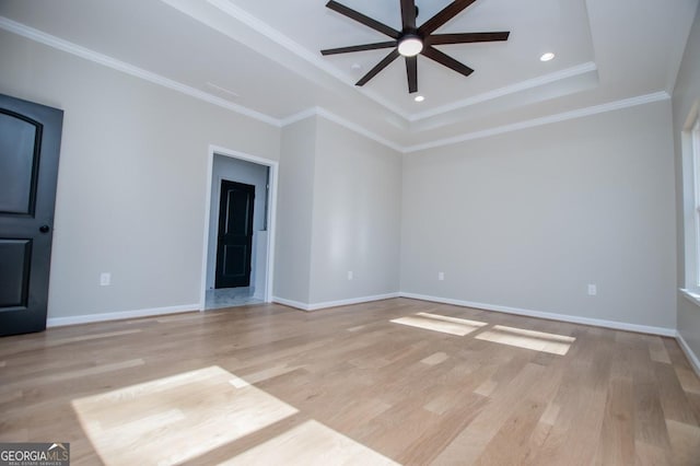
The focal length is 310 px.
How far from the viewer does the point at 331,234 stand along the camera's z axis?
4.15 m

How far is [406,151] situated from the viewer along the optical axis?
529cm

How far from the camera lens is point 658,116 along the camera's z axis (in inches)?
127

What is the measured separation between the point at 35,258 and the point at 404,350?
10.0 ft

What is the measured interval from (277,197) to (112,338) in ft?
8.02

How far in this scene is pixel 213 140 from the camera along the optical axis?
12.2ft

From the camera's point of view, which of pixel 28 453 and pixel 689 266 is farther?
pixel 689 266

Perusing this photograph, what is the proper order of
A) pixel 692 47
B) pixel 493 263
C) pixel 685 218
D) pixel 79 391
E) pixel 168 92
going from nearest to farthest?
1. pixel 79 391
2. pixel 692 47
3. pixel 685 218
4. pixel 168 92
5. pixel 493 263

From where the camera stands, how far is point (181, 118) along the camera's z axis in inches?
136

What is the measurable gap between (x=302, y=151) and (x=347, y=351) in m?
2.69

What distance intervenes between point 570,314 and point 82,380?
441cm

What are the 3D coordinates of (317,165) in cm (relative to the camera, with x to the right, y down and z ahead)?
(-41, -85, 397)

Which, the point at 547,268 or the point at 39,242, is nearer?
the point at 39,242

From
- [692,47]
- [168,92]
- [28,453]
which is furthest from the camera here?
[168,92]

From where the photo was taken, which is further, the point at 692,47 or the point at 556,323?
the point at 556,323

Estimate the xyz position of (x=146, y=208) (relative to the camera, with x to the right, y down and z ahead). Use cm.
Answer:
(-209, -25, 322)

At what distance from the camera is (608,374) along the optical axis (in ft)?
6.81

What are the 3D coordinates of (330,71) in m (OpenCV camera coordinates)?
(-0.21, -1.74, 3.39)

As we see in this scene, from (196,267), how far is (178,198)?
79 centimetres

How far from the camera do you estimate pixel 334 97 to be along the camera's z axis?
361 centimetres

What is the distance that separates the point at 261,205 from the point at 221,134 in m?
2.45

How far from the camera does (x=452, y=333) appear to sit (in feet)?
9.88

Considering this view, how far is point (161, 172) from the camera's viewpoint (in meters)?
3.32
